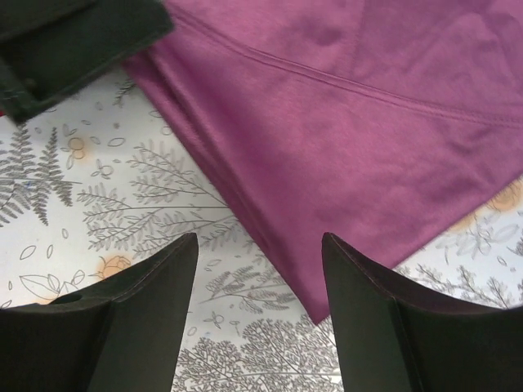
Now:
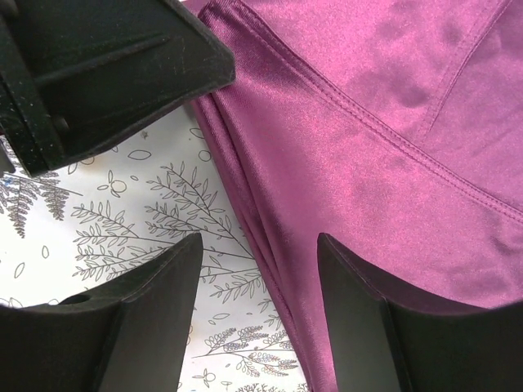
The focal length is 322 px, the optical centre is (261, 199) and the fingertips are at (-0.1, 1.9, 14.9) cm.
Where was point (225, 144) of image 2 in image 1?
[176, 115]
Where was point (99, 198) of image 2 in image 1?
[94, 183]
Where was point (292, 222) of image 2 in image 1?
[250, 166]
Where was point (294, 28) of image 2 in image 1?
[201, 8]
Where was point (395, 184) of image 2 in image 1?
[335, 115]
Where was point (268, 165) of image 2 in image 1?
[217, 121]
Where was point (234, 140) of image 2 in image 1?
[185, 108]
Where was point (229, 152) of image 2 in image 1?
[182, 119]
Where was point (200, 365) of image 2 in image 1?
[207, 309]
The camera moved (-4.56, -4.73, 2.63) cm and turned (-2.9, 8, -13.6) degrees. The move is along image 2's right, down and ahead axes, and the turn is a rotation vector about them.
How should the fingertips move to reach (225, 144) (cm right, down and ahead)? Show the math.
Match in image 1: (176, 115)
Lens distortion: small
Corrected for the turn = (176, 115) rotated by (2.9, -8, 13.6) degrees = (150, 69)
Parallax in x = 150 - 225 = -75 px
Pixels from centre = 150 - 261 = -111 px
Depth = (focal length * move right - pixels from centre * move ahead) / parallax = (322 * (-4.56) - (-111) * 2.63) / (-75) = (-1468.32 - (-291.93)) / (-75) = -1176.39 / (-75) = 15.7 cm
Right of the camera = (x - centre x) * depth / focal length = (225 - 261) * 15.7 / 322 = -1.8 cm
Down from the camera = (y - centre y) * depth / focal length = (144 - 199) * 15.7 / 322 = -2.7 cm
From the fingertips = (right, down, depth) - fingertips = (-1.8, -2.7, 15.7) - (-0.1, 1.9, 14.9) = (-1.7, -4.6, 0.8) cm
Is that point where the fingertips would close? no
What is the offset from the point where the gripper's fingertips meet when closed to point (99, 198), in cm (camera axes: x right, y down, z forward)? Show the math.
Match in image 1: (94, 183)
Lens distortion: small
Corrected for the turn = (94, 183) rotated by (2.9, -8, 13.6) degrees = (43, 116)
Parallax in y = 116 - 198 = -82 px
Pixels from centre = 116 - 199 = -83 px
Depth = (focal length * move down - pixels from centre * move ahead) / parallax = (322 * (-4.73) - (-83) * 2.63) / (-82) = (-1523.06 - (-218.29)) / (-82) = -1304.77 / (-82) = 15.9 cm
Right of the camera = (x - centre x) * depth / focal length = (99 - 261) * 15.9 / 322 = -8.0 cm
Down from the camera = (y - centre y) * depth / focal length = (198 - 199) * 15.9 / 322 = 0.0 cm
From the fingertips = (right, down, depth) - fingertips = (-8.0, 0.0, 15.9) - (-0.1, 1.9, 14.9) = (-7.9, -1.9, 1.0) cm
Is that point where the fingertips would close? no
